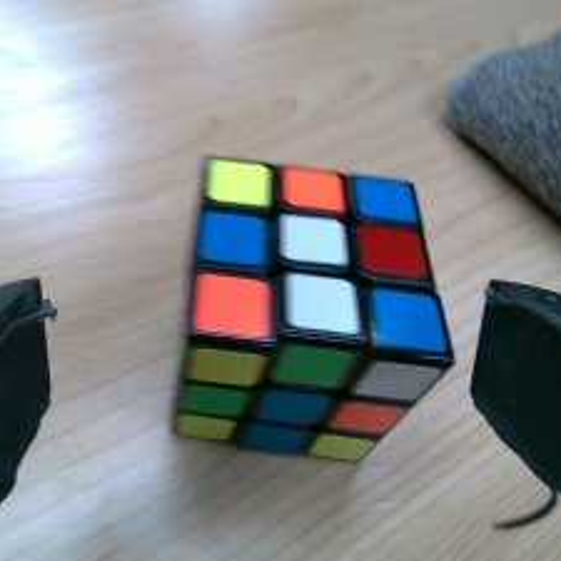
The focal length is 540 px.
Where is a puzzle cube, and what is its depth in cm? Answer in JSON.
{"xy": [307, 305], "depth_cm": 11.2}
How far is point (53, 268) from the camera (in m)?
0.187
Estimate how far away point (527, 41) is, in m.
0.313
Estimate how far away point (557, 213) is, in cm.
22.5
